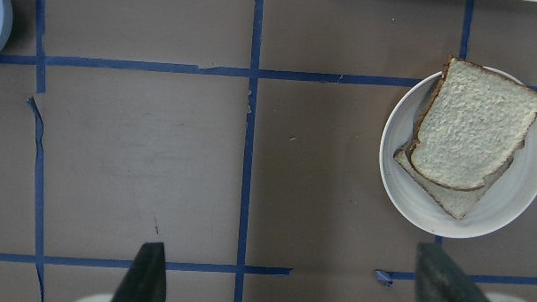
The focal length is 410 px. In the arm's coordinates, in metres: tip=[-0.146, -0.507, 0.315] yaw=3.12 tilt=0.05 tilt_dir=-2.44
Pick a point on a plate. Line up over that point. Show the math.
Plate: pixel (512, 193)
Going straight down, the gripper lands at: (257, 132)
Error right in the picture ≈ 0.306 m
Error up in the picture ≈ -0.080 m
Picture right, in the arm's axes = (cos(yaw), sin(yaw)) = (cos(3.12), sin(3.12)) = (-1.000, 0.022)
Picture up, in the arm's axes = (-sin(yaw), cos(yaw)) = (-0.022, -1.000)
Move = error right × picture right + error up × picture up = 0.306 × (-1.000, 0.022) + (-0.080) × (-0.022, -1.000) = (-0.304, 0.087) m
New position = tip + move = (-0.146, -0.507) + (-0.304, 0.087) = (-0.450, -0.420) m
Distance to move = √((-0.304)² + 0.087²) = 0.316 m
Lined up before the move (within 0.02 m)? 0.316 ≥ 0.02, so no
